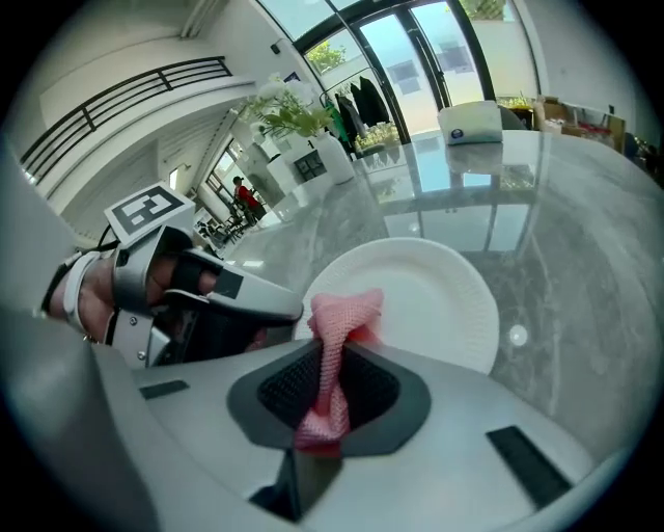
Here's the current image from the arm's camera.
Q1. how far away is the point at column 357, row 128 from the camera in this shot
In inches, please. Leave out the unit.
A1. 76

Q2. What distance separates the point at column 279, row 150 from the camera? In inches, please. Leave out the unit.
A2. 100

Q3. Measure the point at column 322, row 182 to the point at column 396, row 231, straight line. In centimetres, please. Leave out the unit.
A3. 39

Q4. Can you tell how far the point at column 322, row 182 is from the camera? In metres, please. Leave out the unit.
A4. 0.47

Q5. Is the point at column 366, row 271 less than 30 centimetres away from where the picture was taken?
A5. Yes

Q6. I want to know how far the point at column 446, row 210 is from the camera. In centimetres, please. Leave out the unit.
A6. 15

